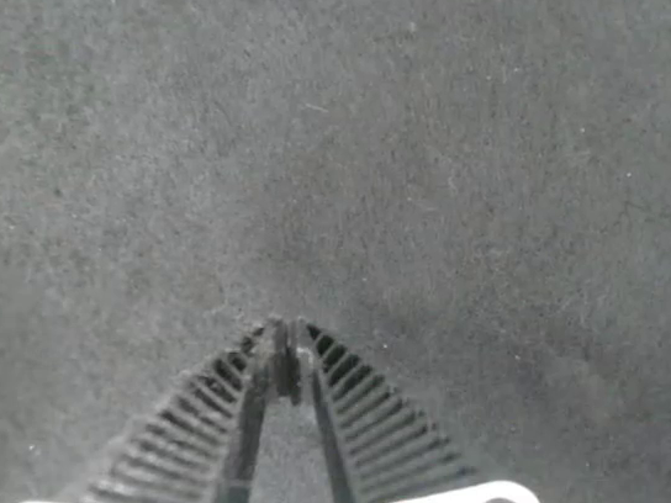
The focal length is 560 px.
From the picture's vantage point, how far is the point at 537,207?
0.140 meters

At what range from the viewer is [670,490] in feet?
0.476

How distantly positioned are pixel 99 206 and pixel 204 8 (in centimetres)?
5.5

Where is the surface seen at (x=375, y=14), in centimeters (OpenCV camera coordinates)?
(1.0, -5.7, 13.7)

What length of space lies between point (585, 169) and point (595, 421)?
0.209 ft

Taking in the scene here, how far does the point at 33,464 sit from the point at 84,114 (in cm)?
9.2

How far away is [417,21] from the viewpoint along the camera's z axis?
13.7 cm

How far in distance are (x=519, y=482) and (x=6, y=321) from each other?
13.9 cm

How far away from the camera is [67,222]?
141mm

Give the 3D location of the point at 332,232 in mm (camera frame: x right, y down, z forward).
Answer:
(-1, -5, 140)

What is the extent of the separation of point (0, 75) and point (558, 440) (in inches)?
6.58

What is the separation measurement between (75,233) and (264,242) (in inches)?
1.87

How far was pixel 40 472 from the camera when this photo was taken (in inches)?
5.76

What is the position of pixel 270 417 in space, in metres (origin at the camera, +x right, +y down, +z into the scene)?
(-0.017, 0.042, 0.143)

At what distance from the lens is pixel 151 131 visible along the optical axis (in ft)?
0.455

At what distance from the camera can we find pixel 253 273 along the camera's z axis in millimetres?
141

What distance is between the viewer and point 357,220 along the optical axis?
14.0 centimetres

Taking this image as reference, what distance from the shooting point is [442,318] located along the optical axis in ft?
0.464
